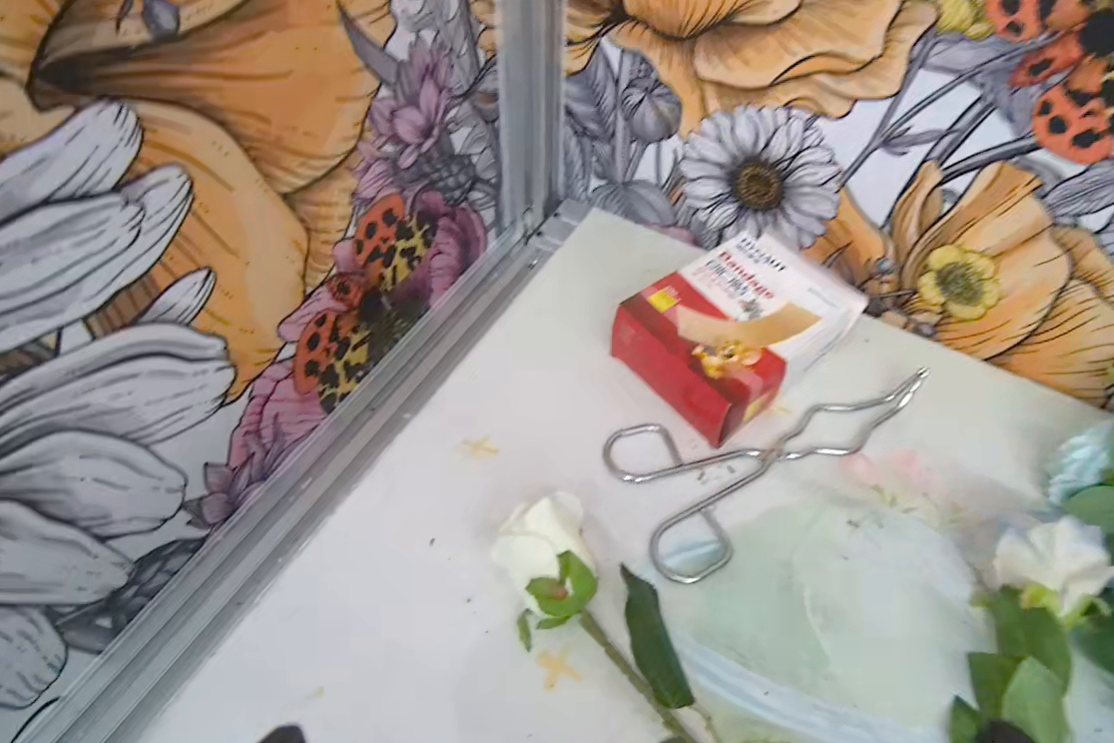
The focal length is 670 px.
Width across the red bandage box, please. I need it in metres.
Close to 0.105 meters.

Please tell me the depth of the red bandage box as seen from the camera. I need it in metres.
0.449 meters from the camera.

